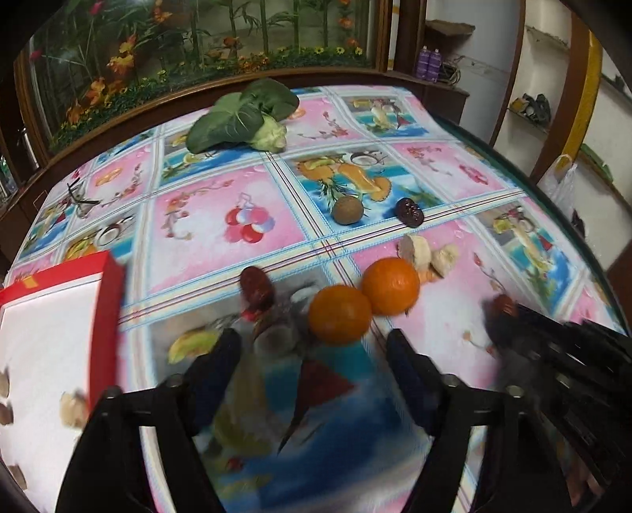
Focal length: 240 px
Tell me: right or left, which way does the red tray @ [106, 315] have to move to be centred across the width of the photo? right
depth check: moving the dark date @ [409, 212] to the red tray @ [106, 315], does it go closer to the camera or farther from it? closer
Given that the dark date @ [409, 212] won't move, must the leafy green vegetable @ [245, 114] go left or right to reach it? right
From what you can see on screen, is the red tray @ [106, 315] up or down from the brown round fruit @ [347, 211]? down
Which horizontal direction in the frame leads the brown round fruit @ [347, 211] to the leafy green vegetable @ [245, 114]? left
